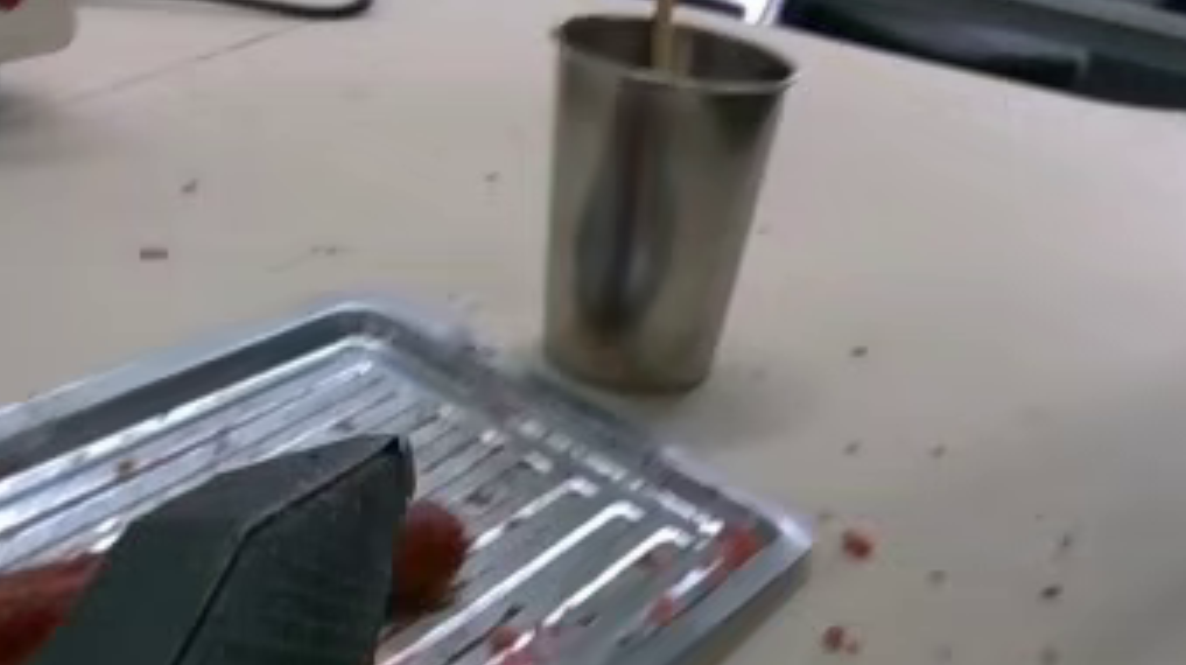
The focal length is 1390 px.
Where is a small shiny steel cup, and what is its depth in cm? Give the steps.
Pixel: (655, 155)
Edge pixels: (550, 200), (752, 210)
Size in the image = √((752 - 550)² + (210 - 200)²) = 202 px
True size ≈ 5.3 cm
Distance = focal length × true size / size in the image = 1390 × 5.3 / 202 = 36.5 cm
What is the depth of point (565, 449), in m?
0.326
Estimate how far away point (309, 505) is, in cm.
8.4
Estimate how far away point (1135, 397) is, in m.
0.430
